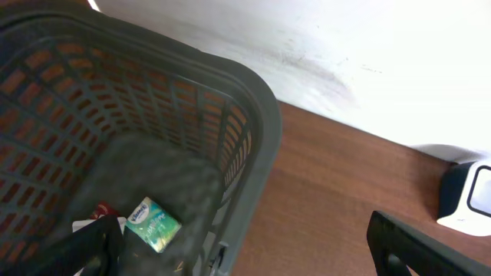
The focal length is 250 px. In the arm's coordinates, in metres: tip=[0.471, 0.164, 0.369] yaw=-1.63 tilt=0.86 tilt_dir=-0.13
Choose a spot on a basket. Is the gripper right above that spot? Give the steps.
Basket: pixel (103, 80)
Where the gripper would land: (233, 234)
Offset right in the picture ≈ -0.175 m
Offset up in the picture ≈ 0.191 m
Picture right, in the arm's axes = (cos(yaw), sin(yaw)) = (cos(-1.63), sin(-1.63)) = (-0.059, -0.998)
Picture up, in the arm's axes = (-sin(yaw), cos(yaw)) = (0.998, -0.059)
Move = offset right × picture right + offset up × picture up = -0.175 × (-0.059, -0.998) + 0.191 × (0.998, -0.059) = (0.201, 0.163) m
Goal = tip + move = (0.471, 0.164) + (0.201, 0.163) = (0.672, 0.327) m
Distance to move = √(0.201² + 0.163²) = 0.259 m
Lined up (within 0.02 m)? 0.259 ≥ 0.02, so no
